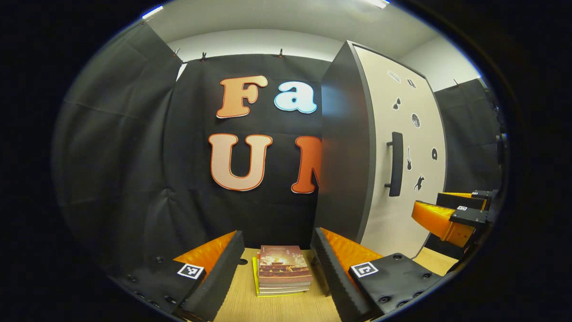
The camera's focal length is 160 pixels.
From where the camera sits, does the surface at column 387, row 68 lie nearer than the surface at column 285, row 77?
yes

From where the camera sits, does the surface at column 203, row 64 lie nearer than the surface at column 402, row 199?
no

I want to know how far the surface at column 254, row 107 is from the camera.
From where the picture was taken, the surface at column 254, row 107 is about 76.3 centimeters away.

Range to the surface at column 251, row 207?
Relative to the camera, the surface at column 251, row 207 sits at a depth of 72.9 centimeters.

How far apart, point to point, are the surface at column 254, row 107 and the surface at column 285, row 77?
The actual distance between the surface at column 254, row 107 and the surface at column 285, row 77 is close to 30.0 centimeters.

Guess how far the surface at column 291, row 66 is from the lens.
Measured from the camera, the surface at column 291, row 66 is 80.6 centimeters away.

